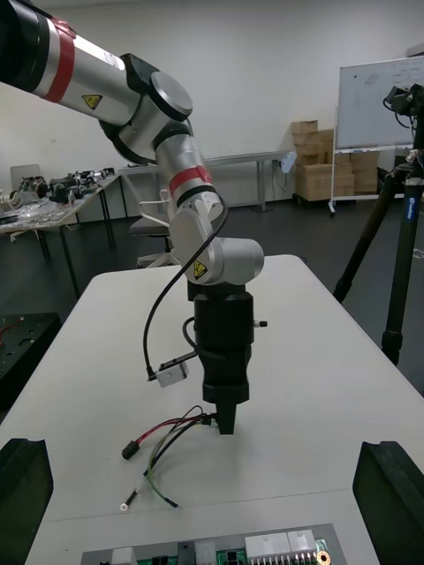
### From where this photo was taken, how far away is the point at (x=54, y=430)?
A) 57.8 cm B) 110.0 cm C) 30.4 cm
A

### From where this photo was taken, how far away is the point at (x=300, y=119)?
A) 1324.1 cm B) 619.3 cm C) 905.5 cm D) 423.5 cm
D

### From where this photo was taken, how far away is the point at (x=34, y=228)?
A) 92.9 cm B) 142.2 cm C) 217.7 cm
C

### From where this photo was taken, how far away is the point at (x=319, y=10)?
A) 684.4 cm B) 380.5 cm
B

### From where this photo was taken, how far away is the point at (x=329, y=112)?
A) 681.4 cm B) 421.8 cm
B

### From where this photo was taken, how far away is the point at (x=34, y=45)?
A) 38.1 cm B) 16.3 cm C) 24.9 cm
A

